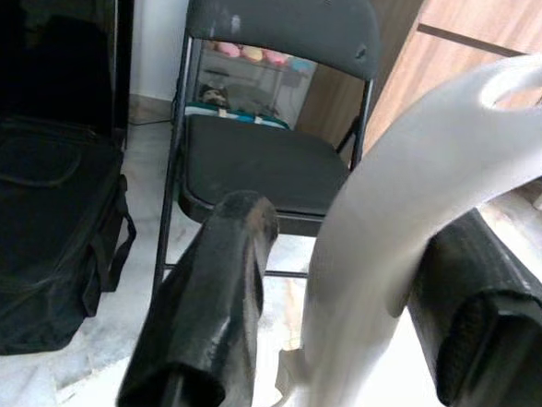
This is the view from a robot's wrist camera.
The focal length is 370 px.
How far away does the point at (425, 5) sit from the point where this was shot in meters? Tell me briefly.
I'd say 0.905 m.

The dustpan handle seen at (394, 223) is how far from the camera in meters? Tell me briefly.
That's 0.065 m.

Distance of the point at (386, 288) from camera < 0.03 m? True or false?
false

